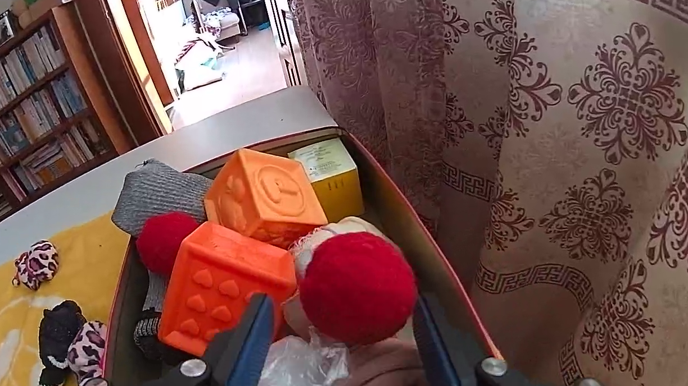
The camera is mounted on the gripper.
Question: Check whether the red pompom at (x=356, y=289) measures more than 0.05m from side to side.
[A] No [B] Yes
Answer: A

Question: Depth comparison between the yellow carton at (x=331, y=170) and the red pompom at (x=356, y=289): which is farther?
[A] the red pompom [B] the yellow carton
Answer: B

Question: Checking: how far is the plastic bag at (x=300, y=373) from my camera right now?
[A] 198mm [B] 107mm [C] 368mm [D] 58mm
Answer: B

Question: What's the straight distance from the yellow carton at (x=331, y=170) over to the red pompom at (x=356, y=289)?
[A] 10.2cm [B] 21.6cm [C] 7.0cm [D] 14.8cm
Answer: D

